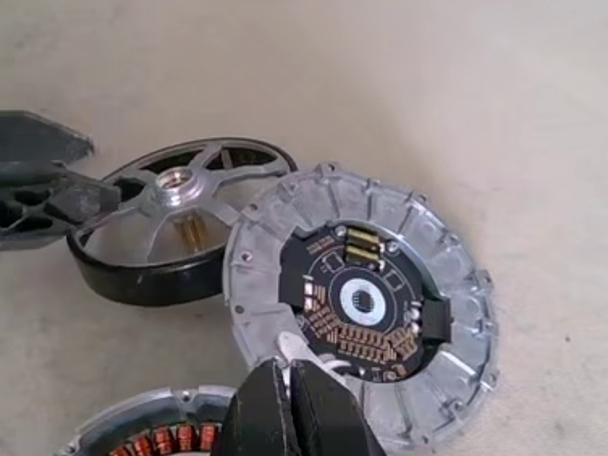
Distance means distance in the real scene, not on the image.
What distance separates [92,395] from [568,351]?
0.496 ft

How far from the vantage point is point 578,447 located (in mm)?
189

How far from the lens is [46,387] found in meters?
0.197

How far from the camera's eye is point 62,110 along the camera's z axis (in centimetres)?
28.8

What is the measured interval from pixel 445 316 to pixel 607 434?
0.055 meters

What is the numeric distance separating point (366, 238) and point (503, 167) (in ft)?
0.279

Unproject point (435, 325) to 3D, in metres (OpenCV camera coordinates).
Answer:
(0.040, 0.030, 0.200)

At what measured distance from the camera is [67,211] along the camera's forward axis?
0.603ft

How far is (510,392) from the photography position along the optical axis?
0.200 metres

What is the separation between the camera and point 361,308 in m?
0.193

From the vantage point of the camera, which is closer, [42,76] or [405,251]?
[405,251]

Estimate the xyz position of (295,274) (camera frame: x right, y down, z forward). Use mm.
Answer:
(-3, 14, 189)

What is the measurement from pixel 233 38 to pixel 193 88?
0.046 meters

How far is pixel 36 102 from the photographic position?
0.962ft

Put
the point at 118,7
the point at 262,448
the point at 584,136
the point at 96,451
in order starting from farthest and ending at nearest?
the point at 118,7, the point at 584,136, the point at 96,451, the point at 262,448

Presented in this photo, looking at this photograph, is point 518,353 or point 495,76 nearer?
point 518,353

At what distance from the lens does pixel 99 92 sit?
11.74 inches

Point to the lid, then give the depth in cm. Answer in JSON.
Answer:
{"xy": [359, 306], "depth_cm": 19.3}
